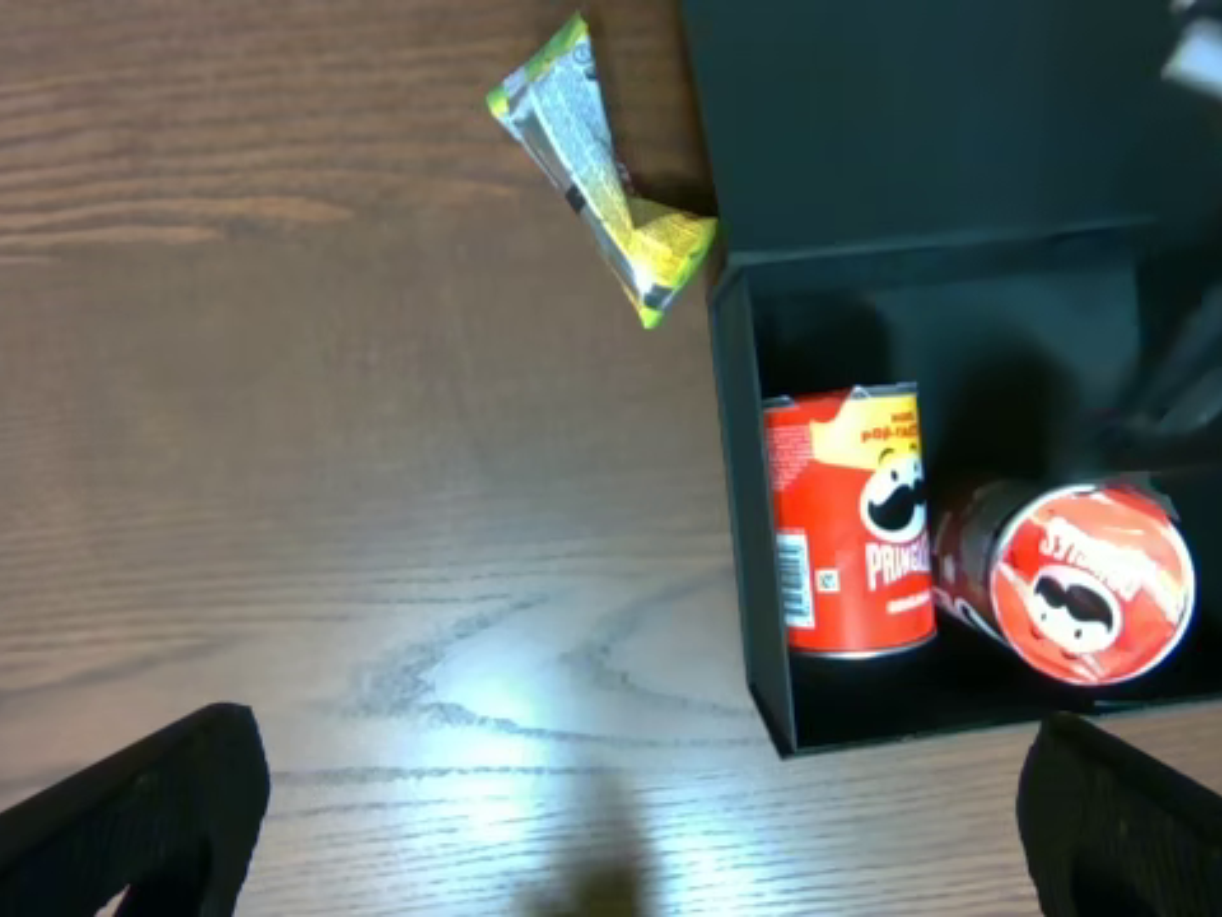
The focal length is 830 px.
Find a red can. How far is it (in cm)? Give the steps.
Position in the image: (843, 434)
Edges: (839, 394), (862, 658)
Size in the image = √((862 − 839)² + (658 − 394)²) = 265 px
Actual size ≈ 9.9 cm
Depth = focal length × actual size ÷ size in the image = 830 × 9.9 ÷ 265 = 31.0 cm
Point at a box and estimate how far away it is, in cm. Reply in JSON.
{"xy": [963, 154], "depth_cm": 29.5}
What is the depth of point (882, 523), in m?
0.311
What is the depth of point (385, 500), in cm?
37.6
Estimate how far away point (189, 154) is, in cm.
36.7
